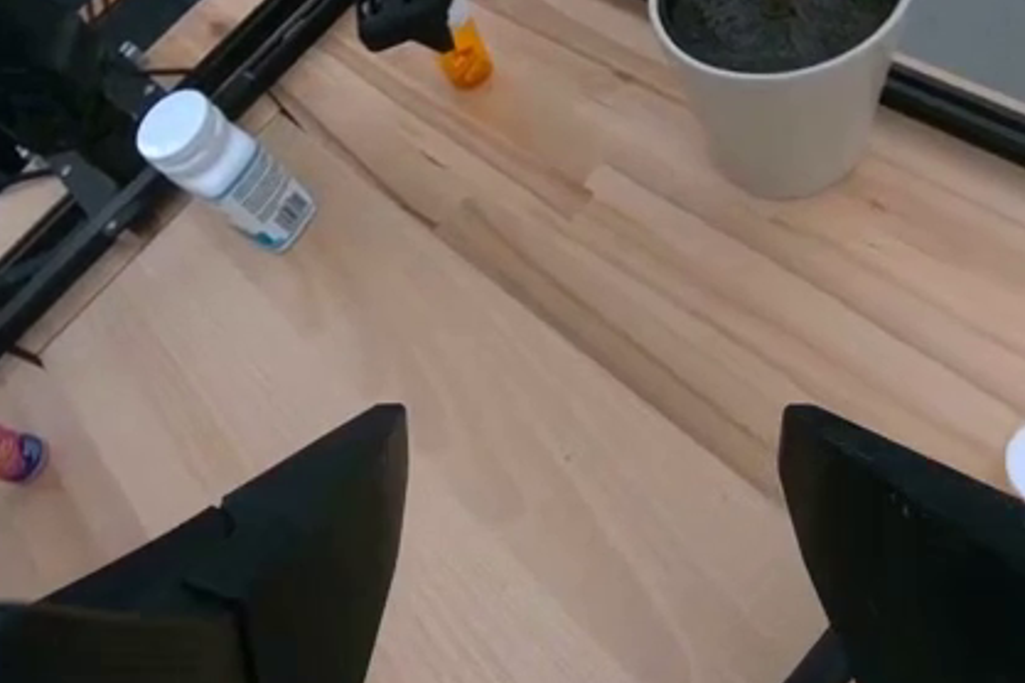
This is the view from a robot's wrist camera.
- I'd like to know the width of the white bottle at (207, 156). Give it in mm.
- approximately 37 millimeters
